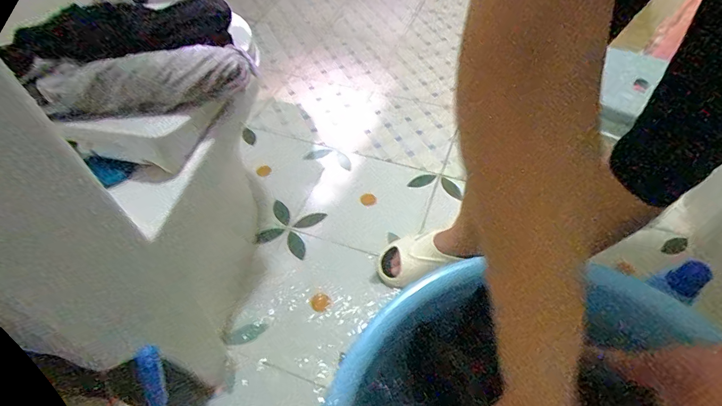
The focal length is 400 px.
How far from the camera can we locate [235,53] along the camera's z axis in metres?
0.54

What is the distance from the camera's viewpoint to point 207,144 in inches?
22.08

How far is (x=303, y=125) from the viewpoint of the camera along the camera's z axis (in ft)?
3.83

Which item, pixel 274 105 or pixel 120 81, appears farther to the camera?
pixel 274 105

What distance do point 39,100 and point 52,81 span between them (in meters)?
0.03

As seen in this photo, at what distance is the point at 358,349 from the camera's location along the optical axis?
36.2 centimetres

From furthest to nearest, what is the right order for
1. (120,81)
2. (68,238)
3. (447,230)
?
(447,230), (68,238), (120,81)

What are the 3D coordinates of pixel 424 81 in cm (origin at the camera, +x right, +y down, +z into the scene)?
(21.7, -41.4, 135.8)

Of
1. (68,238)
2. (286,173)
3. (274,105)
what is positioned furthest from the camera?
(274,105)

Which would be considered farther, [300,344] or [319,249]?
[319,249]

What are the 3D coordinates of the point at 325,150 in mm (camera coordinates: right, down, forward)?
(-100, -148, 1125)

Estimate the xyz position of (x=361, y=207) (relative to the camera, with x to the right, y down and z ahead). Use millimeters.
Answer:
(1, 11, 993)

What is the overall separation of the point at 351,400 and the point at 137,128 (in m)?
0.40

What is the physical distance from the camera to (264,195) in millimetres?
1012

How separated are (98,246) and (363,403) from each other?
2.127 feet

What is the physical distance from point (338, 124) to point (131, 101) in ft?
2.40

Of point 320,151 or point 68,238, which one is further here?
point 320,151

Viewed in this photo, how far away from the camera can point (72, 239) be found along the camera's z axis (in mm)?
689

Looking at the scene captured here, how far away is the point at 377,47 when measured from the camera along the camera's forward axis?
144.0cm

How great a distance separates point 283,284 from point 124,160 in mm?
431

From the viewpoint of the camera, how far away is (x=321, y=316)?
0.81 metres

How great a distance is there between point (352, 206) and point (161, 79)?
573 millimetres

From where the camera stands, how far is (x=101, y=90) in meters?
0.49
